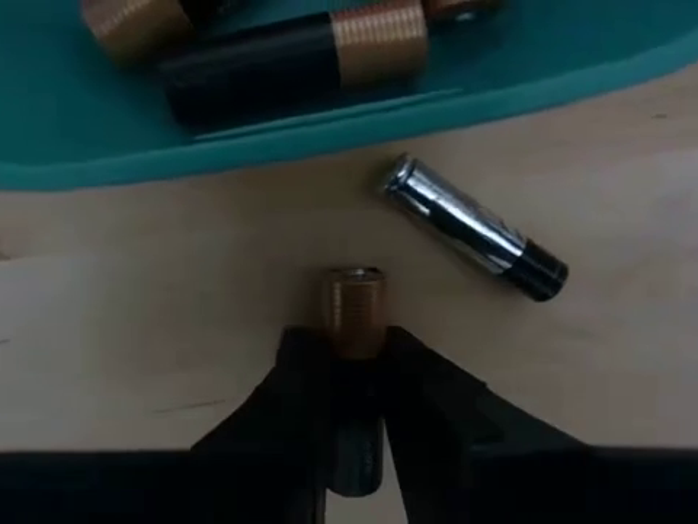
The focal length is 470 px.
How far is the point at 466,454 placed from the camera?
0.060 meters

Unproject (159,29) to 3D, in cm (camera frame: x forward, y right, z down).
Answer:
(8.4, -3.5, -4.3)

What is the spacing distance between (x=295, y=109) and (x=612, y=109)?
0.066 meters

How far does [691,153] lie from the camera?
10.5 cm

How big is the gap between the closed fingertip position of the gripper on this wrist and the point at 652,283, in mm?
68

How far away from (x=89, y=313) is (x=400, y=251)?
0.072 m

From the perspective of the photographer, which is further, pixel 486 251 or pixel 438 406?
pixel 486 251

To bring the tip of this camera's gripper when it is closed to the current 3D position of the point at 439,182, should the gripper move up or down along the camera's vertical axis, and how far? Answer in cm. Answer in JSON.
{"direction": "up", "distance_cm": 3.6}

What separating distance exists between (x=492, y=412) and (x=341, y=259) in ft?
0.155

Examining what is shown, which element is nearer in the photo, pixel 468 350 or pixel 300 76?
pixel 300 76

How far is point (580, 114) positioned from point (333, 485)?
0.306ft

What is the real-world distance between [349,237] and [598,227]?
54 millimetres

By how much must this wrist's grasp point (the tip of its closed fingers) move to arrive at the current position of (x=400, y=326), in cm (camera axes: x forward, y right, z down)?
(-0.2, 1.1, -0.5)

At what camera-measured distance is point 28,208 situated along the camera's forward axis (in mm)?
97

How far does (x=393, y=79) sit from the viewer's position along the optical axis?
3.58 inches

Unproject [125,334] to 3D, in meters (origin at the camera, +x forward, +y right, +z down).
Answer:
(0.104, -0.052, 0.017)

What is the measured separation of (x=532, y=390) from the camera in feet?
0.372

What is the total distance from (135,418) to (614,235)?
0.117 metres

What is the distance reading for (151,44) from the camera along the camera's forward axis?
8.6 centimetres

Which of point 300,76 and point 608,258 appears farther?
point 608,258

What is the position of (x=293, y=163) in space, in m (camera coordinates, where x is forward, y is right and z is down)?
(0.099, -0.012, -0.021)

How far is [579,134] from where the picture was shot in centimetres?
10.3

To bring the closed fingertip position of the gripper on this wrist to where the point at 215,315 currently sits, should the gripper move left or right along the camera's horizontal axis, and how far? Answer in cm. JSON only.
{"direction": "left", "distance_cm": 3.1}

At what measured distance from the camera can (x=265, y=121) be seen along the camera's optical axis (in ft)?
0.293

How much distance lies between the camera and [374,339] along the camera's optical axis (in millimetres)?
96
